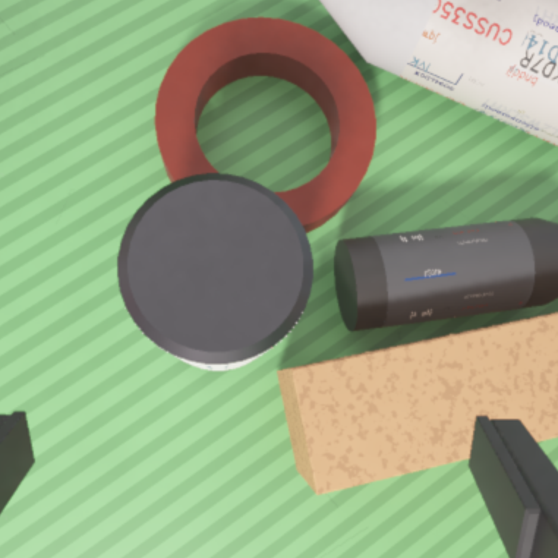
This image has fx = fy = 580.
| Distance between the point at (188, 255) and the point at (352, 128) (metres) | 0.16 |
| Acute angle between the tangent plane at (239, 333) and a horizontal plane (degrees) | 0 |
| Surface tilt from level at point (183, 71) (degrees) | 0 |
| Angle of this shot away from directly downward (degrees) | 11 |
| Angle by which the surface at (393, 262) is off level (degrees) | 12 |
